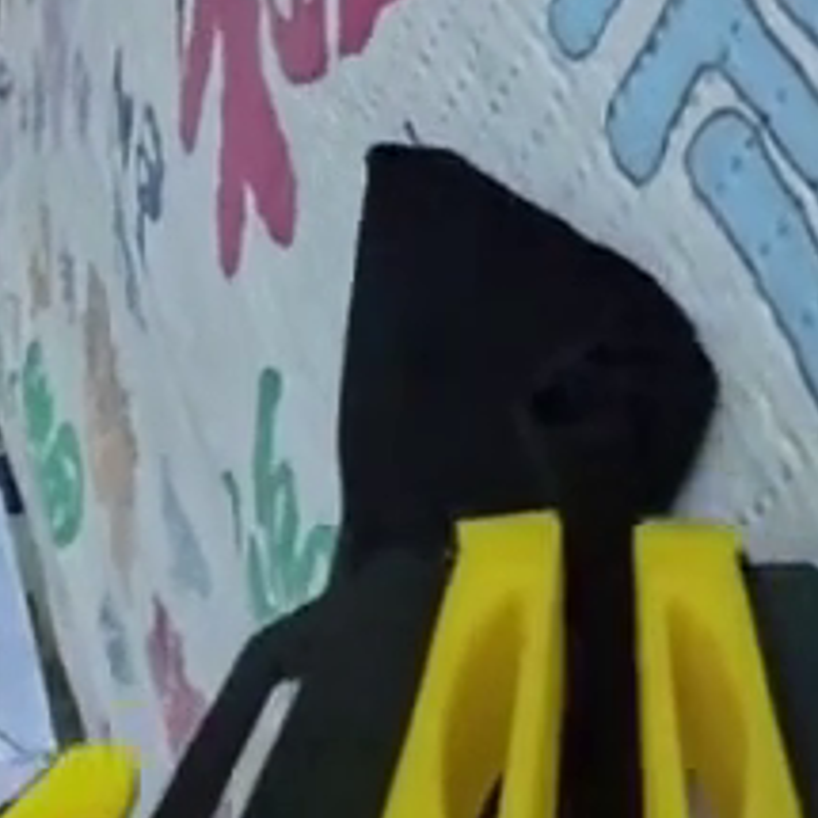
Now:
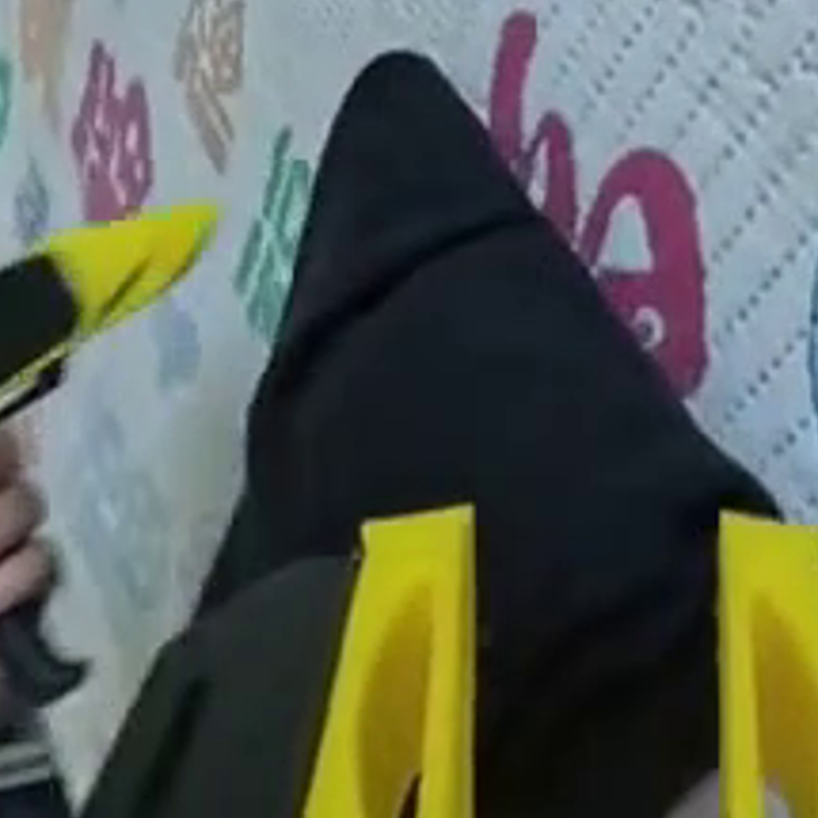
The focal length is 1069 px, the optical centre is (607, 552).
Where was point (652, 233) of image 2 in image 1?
out of view
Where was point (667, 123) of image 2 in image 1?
out of view
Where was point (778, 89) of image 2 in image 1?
out of view
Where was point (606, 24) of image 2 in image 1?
out of view
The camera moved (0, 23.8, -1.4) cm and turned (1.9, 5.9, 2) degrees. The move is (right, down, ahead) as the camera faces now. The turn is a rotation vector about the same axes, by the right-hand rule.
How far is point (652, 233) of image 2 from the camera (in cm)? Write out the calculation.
Match in image 1: out of view, so can't triangulate
Estimated depth ≈ 17.7 cm
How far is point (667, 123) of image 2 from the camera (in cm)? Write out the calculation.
Match in image 1: out of view, so can't triangulate
Estimated depth ≈ 17.0 cm
